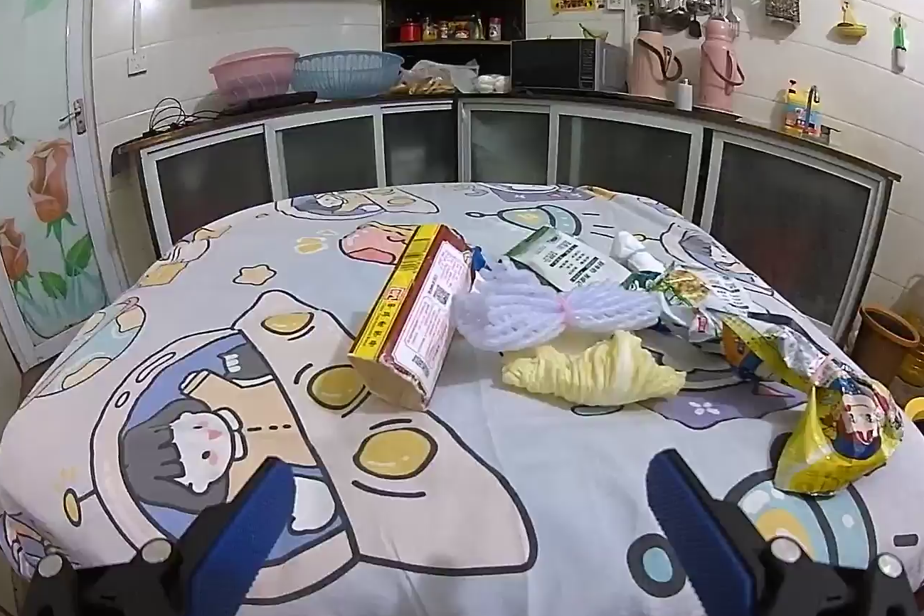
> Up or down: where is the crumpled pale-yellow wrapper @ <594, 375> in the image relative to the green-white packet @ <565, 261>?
down
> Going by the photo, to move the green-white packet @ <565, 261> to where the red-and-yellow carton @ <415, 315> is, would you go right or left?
left
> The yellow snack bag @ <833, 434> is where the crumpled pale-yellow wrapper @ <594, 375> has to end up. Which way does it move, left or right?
right
